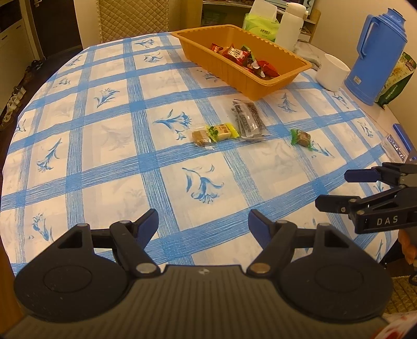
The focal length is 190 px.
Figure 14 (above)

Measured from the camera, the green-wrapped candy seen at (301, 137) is 30 cm away.
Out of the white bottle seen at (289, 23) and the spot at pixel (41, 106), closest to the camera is the spot at pixel (41, 106).
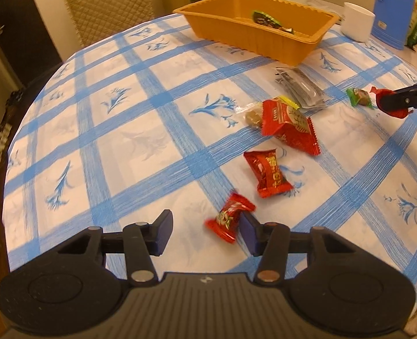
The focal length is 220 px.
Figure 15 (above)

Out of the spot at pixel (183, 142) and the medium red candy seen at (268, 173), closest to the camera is the medium red candy seen at (268, 173).
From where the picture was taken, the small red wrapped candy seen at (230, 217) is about 17 cm away.
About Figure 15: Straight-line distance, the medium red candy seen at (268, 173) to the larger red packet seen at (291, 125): 5 cm.
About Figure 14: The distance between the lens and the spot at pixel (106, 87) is 35 cm.
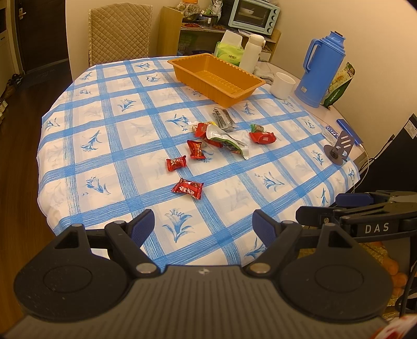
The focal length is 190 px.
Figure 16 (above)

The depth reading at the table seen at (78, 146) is 38 cm.
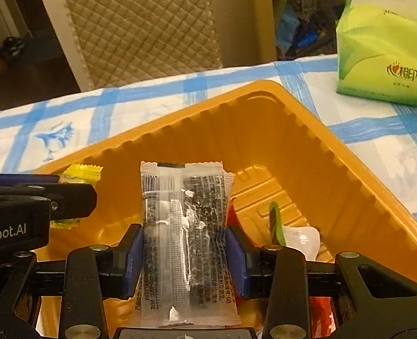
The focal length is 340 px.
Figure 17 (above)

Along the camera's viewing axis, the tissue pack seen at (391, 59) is 30 cm out.
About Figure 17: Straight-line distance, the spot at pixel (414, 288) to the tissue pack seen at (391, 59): 30 cm.
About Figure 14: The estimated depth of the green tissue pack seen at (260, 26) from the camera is 52 cm.
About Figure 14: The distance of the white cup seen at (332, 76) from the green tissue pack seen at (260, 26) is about 30 cm.
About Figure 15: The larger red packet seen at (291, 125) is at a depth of 19 cm.
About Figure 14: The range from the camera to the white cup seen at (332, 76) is 39 cm.
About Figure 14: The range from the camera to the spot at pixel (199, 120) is 31 cm.
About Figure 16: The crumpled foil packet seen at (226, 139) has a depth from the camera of 41 cm.
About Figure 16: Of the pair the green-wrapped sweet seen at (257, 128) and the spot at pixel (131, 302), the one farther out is the green-wrapped sweet seen at (257, 128).
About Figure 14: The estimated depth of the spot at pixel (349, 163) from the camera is 30 cm.
